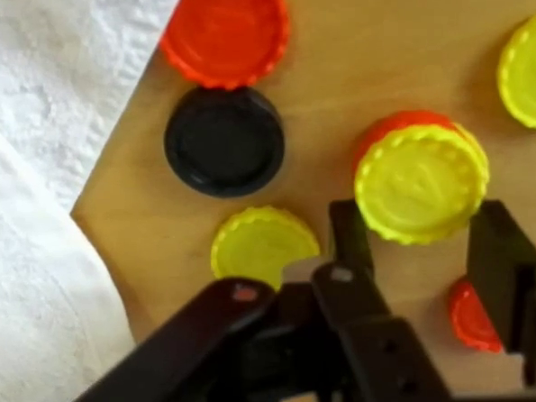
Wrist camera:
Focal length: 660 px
Input: Reading the photo row by row from the bottom, which of the red disc at (x=471, y=324) or the black disc at (x=222, y=132) would you reach first?
Output: The red disc
Input: Say someone nudges the red disc at (x=471, y=324) straight toward the middle of the picture. Would it slide left or right?
Output: Left
Input: With pixel x growing to the right, is the x of the red disc at (x=471, y=324) minus the x of the black disc at (x=222, y=132) positive or negative?
Output: Positive
